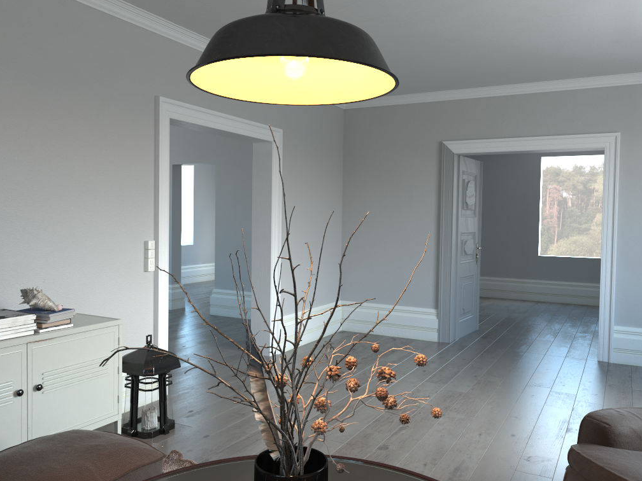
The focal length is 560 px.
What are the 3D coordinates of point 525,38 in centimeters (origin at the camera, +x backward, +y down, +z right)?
(-429, -154, 156)

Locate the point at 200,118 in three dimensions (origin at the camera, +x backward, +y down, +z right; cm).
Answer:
(-447, -97, -95)

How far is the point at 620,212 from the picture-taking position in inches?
212

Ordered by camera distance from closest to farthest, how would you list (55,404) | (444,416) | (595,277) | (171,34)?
1. (55,404)
2. (444,416)
3. (171,34)
4. (595,277)

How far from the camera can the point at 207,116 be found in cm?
454

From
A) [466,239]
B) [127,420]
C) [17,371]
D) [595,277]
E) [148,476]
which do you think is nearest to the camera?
[148,476]

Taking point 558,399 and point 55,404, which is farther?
point 558,399

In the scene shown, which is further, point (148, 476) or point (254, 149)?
point (254, 149)

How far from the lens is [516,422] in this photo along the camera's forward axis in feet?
12.4

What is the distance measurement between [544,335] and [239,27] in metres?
6.35

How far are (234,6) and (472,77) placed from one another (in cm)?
272

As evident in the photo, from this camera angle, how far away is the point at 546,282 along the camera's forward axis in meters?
9.46

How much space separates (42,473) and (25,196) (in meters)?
1.77

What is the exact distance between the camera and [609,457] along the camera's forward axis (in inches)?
84.8

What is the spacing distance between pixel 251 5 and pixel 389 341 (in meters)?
3.83

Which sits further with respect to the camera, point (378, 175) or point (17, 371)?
point (378, 175)

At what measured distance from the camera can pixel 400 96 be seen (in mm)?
6321

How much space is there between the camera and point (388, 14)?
384 cm

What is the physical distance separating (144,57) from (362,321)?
3906 millimetres

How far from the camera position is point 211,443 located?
3356 mm

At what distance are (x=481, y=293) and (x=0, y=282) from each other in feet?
27.2

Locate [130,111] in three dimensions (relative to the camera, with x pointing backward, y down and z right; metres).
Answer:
(-3.86, -0.89, -1.30)

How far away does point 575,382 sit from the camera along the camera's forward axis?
4746 mm
